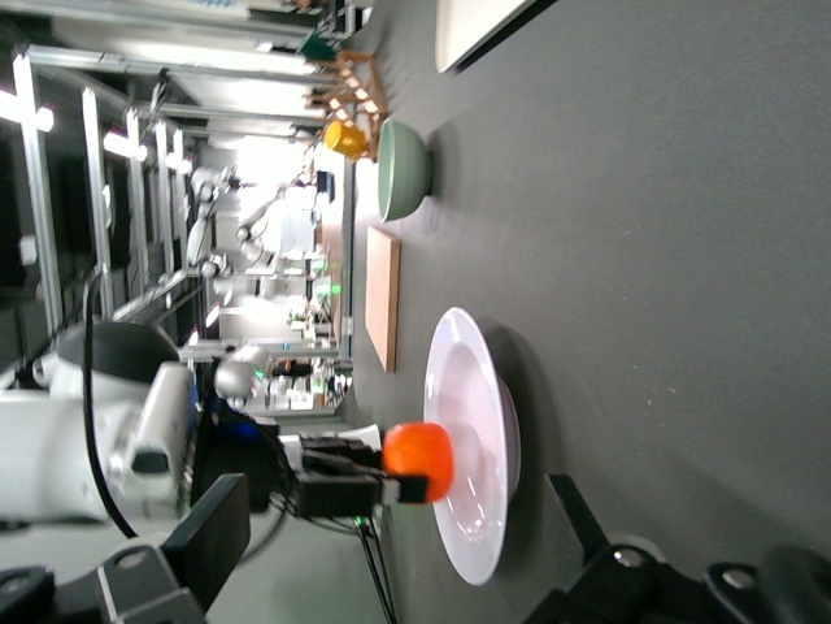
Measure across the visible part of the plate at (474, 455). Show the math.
Real size: about 20.3 cm
Edges: (457, 309), (487, 582)
Apparent size = sqrt((487 - 457)^2 + (582 - 309)^2) = 275 px
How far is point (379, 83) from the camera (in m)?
1.082
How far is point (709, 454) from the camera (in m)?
0.201
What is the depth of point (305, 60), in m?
1.185
